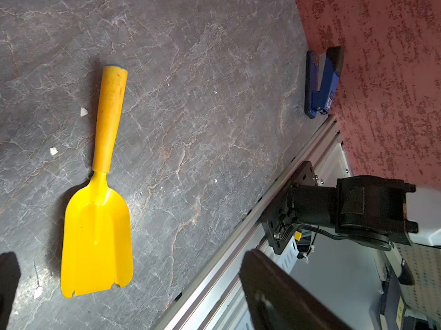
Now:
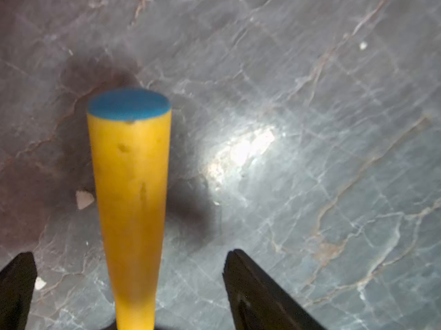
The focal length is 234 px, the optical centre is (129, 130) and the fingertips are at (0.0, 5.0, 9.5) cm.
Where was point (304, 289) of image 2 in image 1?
[160, 171]
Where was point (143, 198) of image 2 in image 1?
[120, 93]
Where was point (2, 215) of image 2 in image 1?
[45, 110]
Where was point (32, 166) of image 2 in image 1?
[65, 91]
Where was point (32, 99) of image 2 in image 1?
[72, 66]
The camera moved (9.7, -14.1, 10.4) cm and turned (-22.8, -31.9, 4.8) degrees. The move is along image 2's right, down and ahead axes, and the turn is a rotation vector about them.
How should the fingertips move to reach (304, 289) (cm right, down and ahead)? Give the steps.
Same point in image 1: (160, 171)
Lens distortion: small
Corrected for the turn = (160, 171) rotated by (22.8, 31.9, -4.8) degrees = (325, 61)
Disparity in y = 61 - 289 = -228 px
Pixels from centre = 61 - 130 = -69 px
Depth = (focal length * move down - pixels from centre * move ahead) / disparity = (234 * (-14.1) - (-69) * 10.4) / (-228) = (-3299.4 - (-717.6)) / (-228) = -2581.8 / (-228) = 11.3 cm
Right of the camera ≈ 8.5 cm
Down from the camera ≈ 7.2 cm
Offset = (right, down, depth) - fingertips = (8.5, 7.2, 11.3) - (0.0, 5.0, 9.5) = (8.5, 2.2, 1.8) cm
Is that point where the fingertips would close? no
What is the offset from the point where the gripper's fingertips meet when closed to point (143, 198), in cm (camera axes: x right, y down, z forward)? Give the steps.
Same point in image 1: (120, 93)
Lens distortion: small
Corrected for the turn = (120, 93) rotated by (22.8, 31.9, -4.8) degrees = (267, -39)
Disparity in y = -39 - 198 = -237 px
Pixels from centre = -39 - 130 = -169 px
Depth = (focal length * move down - pixels from centre * move ahead) / disparity = (234 * (-14.1) - (-169) * 10.4) / (-237) = (-3299.4 - (-1757.6)) / (-237) = -1541.8 / (-237) = 6.5 cm
Right of the camera = (x - centre x) * depth / focal length = (143 - 129) * 6.5 / 234 = 0.4 cm
Down from the camera = (y - centre y) * depth / focal length = (198 - 130) * 6.5 / 234 = 1.9 cm
Offset = (right, down, depth) - fingertips = (0.4, 1.9, 6.5) - (0.0, 5.0, 9.5) = (0.4, -3.1, -3.0) cm
Is that point where the fingertips would close? no
